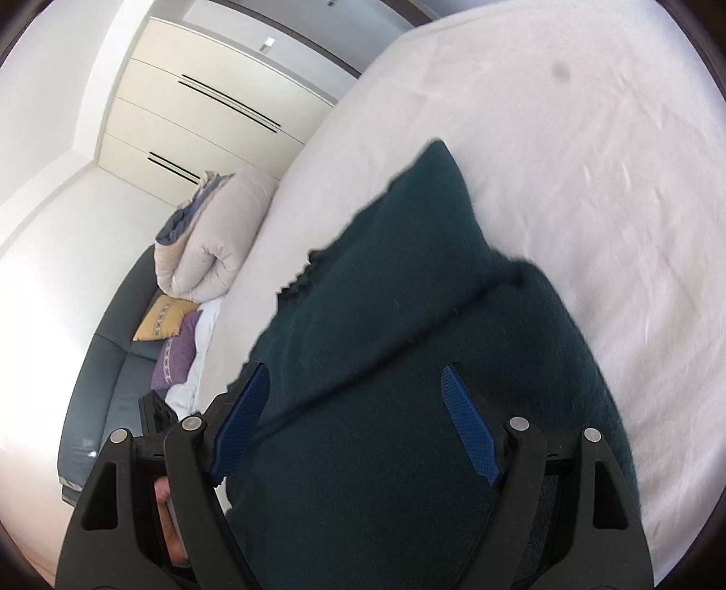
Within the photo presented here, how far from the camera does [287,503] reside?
219 mm

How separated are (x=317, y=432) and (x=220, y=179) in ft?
4.875

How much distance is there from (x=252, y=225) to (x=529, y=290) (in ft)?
4.101

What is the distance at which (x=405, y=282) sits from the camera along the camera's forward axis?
210 mm

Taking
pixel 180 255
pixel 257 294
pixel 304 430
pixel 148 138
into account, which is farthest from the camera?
pixel 148 138

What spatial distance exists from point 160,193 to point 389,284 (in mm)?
3020

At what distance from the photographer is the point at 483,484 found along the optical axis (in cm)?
10.6

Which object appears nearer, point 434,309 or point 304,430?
point 434,309

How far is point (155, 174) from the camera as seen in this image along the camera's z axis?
6.624ft

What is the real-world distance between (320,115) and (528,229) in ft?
7.332

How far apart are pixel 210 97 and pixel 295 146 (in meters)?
0.896

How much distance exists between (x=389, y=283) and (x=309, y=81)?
238.4 cm

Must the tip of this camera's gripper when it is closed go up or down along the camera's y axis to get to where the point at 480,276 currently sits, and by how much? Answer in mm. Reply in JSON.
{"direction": "up", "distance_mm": 54}

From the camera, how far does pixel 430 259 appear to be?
19.6 cm

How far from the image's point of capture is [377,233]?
0.866 feet

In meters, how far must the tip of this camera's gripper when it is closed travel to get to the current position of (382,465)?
0.078

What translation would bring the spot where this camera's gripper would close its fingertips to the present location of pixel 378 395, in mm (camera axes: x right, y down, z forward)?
(16, 28, 64)

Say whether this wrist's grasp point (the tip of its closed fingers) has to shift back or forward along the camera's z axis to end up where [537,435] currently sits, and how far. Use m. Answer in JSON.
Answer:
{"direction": "back", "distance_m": 0.065}

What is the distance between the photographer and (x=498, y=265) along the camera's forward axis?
0.490ft

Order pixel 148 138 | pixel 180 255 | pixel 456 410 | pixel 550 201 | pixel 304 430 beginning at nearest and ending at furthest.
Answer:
pixel 456 410
pixel 550 201
pixel 304 430
pixel 180 255
pixel 148 138

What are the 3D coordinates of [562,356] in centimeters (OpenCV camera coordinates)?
(9.8, 2.5, 10.4)

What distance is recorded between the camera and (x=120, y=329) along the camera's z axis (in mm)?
1420

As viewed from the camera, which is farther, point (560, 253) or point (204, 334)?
point (204, 334)

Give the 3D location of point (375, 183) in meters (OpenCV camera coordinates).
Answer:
(0.028, -0.174, 0.374)

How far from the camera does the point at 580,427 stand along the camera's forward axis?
83 millimetres

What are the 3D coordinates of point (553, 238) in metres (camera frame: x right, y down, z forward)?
(0.118, -0.040, 0.133)
